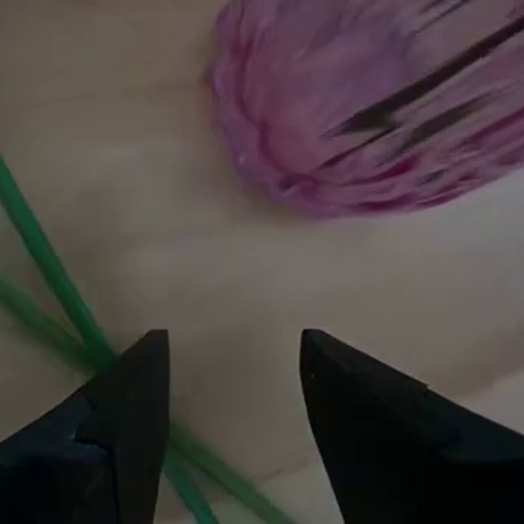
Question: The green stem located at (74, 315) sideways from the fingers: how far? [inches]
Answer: left by 1.6 in

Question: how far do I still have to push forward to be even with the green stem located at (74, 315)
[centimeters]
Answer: 1.2 cm

